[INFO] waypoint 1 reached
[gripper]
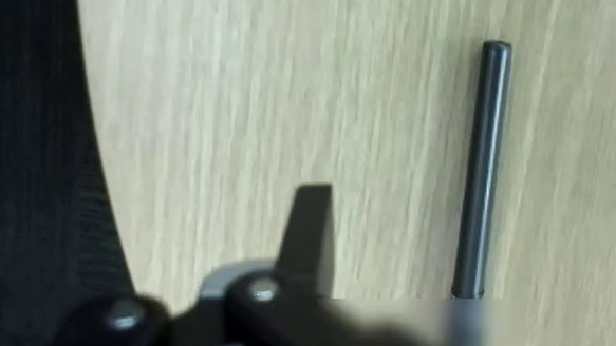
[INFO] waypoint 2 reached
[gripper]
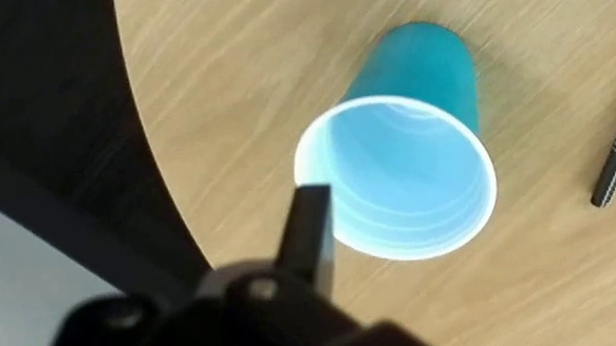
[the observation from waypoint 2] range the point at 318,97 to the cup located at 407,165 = 0.087 metres
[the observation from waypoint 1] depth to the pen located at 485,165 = 0.239 metres
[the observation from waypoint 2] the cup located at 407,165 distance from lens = 0.428 metres
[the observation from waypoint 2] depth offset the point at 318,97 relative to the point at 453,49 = 0.065 metres
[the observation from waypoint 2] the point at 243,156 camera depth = 0.528 metres
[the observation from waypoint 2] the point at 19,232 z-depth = 1.537 metres
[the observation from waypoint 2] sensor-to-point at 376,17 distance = 0.445 metres
